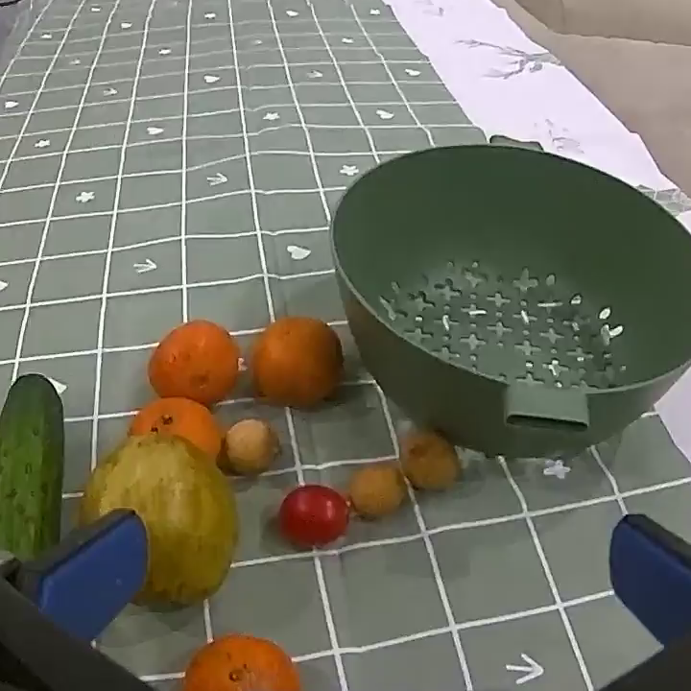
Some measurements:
Does the width of the red tomato at 314,512 fall short of 0.042 m? Answer yes or no. -> Yes.
What displacement of the red tomato at 314,512, in camera-frame left/right, up/down and forward/back, would make it coincide with the large yellow-green round fruit at 159,478? -> 0.054 m to the left; 0.021 m up; 0.041 m back.
When the large yellow-green round fruit at 159,478 is moved to the cucumber, does it go right or left in the photo? -> Left.
Direction check: does moving the green colander to the red tomato at 314,512 mean going left or right in the image? -> Left.
Toward the cucumber, does the green colander need to move up or down in the image? -> Down.
With respect to the camera, is the cucumber moved farther or closer when it's brought to the green colander? -> Farther.
